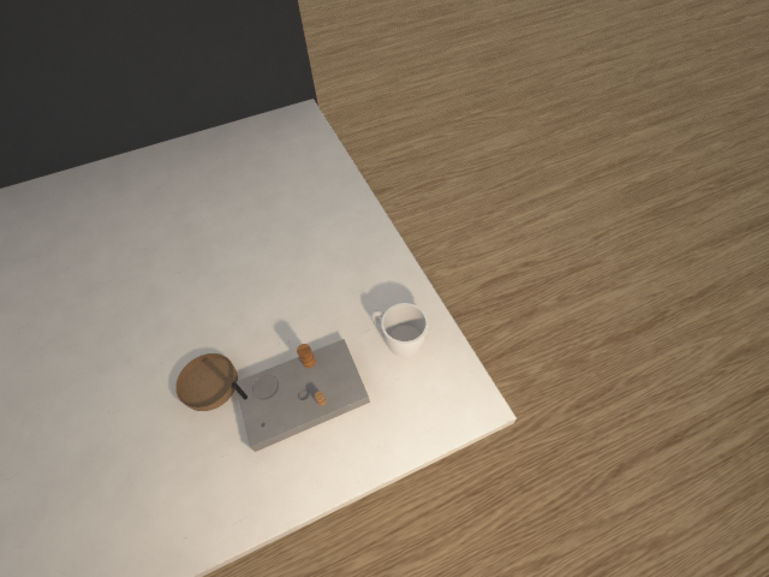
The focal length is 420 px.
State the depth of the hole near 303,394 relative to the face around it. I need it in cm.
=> 0.7
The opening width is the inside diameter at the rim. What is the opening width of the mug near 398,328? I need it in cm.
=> 6.9
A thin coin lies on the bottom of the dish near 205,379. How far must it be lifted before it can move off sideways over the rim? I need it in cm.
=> 1.4
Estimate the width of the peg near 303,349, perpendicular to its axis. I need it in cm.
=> 2.2
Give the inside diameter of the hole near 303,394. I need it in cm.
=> 1.8
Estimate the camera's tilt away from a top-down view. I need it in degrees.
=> 35
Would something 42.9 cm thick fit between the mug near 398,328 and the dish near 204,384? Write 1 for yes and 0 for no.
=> 0
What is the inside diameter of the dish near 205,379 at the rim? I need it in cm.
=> 9.4
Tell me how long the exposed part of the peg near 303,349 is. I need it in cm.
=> 4.4
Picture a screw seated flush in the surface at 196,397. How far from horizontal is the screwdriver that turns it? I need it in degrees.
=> 90
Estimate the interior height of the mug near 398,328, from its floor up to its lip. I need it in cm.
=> 5.7
